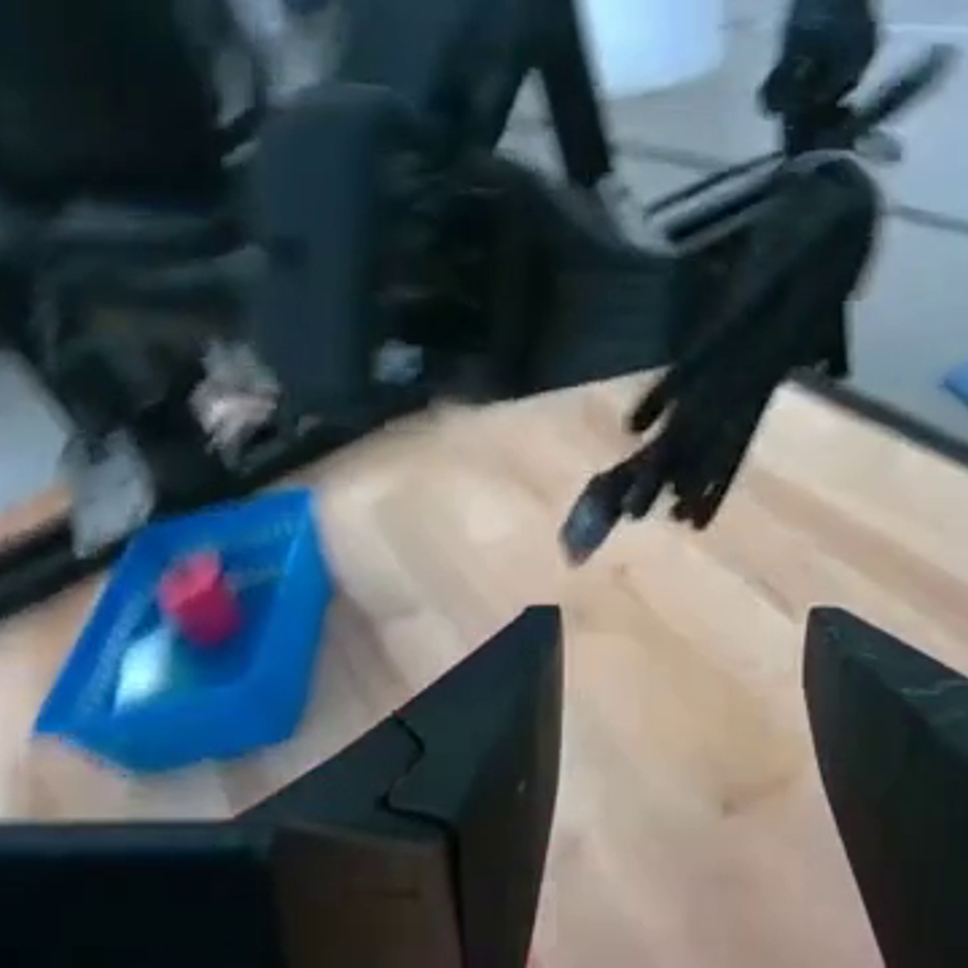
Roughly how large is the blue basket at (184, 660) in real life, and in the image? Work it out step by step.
Actual size ≈ 16.6 cm
Edges: (143, 770), (281, 490)
Size in the image = √((281 − 143)² + (770 − 490)²) = 312 px
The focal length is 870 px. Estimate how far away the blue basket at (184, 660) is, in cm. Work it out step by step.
Distance = focal length × actual size ÷ size in the image = 870 × 16.6 ÷ 312 = 46.3 cm
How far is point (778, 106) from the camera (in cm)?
77.1
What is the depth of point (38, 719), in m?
0.398
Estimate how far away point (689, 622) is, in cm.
43.1
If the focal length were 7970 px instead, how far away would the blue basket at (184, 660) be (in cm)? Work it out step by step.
Distance = focal length × actual size ÷ size in the image = 7970 × 16.6 ÷ 312 = 424.0 cm
